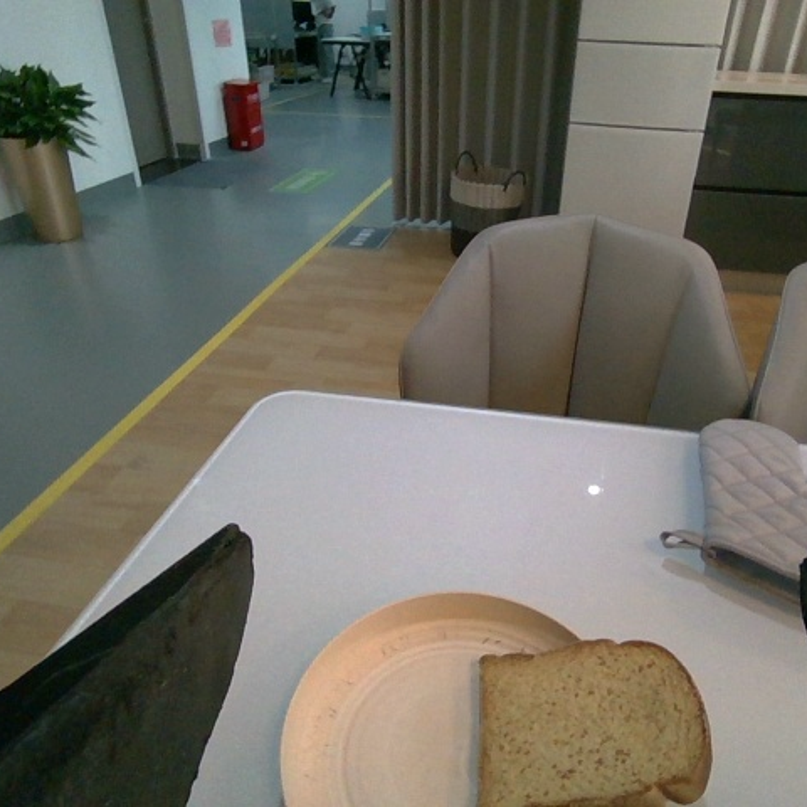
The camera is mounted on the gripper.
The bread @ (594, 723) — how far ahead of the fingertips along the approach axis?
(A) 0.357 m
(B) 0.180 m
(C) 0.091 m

(B) 0.180 m

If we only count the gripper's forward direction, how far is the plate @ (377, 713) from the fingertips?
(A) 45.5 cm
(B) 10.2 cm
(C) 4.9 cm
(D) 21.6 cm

(D) 21.6 cm

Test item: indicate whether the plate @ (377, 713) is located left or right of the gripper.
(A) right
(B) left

(B) left

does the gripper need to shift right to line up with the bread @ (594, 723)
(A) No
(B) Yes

(B) Yes

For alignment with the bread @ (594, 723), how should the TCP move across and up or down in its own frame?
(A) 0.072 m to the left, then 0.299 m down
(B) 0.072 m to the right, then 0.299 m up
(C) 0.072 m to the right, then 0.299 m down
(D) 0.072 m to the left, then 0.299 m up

(C) 0.072 m to the right, then 0.299 m down

